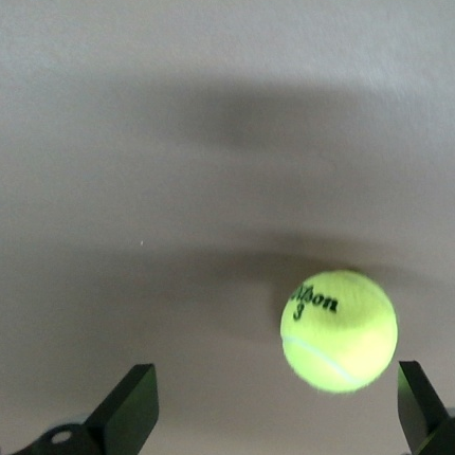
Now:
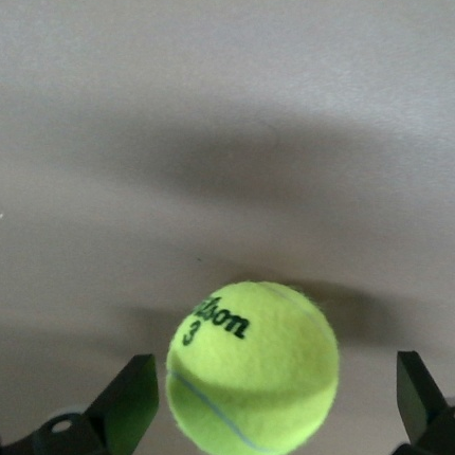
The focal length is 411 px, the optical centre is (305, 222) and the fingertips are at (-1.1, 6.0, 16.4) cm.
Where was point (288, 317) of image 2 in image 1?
[362, 295]
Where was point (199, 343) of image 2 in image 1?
[305, 318]
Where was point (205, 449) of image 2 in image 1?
[318, 385]
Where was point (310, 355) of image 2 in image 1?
[380, 319]
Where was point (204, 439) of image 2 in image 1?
[316, 379]
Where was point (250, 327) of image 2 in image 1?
[339, 305]
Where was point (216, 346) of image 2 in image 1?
[318, 319]
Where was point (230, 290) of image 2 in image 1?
[318, 279]
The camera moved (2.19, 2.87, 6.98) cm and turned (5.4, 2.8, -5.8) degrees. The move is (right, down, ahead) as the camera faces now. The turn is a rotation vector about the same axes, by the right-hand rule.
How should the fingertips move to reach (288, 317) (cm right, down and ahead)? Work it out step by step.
Match in image 1: (362, 295)
Lens distortion: small
Corrected for the turn = (362, 295) rotated by (-5.4, -2.8, 5.8) degrees = (333, 340)
Shift in x = 333 - 288 = 45 px
Pixels from centre = 333 - 305 = 28 px
Depth = (focal length * move right - pixels from centre * move ahead) / shift = (411 * 2.19 - 28 * 6.98) / 45 = (900.09 - 195.44) / 45 = 704.65 / 45 = 15.7 cm
Right of the camera = (x - centre x) * depth / focal length = (288 - 305) * 15.7 / 411 = -0.6 cm
Down from the camera = (y - centre y) * depth / focal length = (317 - 222) * 15.7 / 411 = 3.6 cm
From the fingertips = (right, down, depth) - fingertips = (-0.6, 3.6, 15.7) - (-1.1, 6.0, 16.4) = (0.5, -2.4, -0.7) cm
Between the fingers? no
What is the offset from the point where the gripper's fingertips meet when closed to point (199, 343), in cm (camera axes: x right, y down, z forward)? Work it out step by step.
Match in image 1: (305, 318)
Lens distortion: small
Corrected for the turn = (305, 318) rotated by (-5.4, -2.8, 5.8) degrees = (273, 359)
Shift in x = 273 - 199 = 74 px
Pixels from centre = 273 - 305 = -32 px
Depth = (focal length * move right - pixels from centre * move ahead) / shift = (411 * 2.19 - (-32) * 6.98) / 74 = (900.09 - (-223.36)) / 74 = 1123.45 / 74 = 15.2 cm
Right of the camera = (x - centre x) * depth / focal length = (199 - 305) * 15.2 / 411 = -3.9 cm
Down from the camera = (y - centre y) * depth / focal length = (343 - 222) * 15.2 / 411 = 4.5 cm
From the fingertips = (right, down, depth) - fingertips = (-3.9, 4.5, 15.2) - (-1.1, 6.0, 16.4) = (-2.8, -1.5, -1.2) cm
Between the fingers? maybe
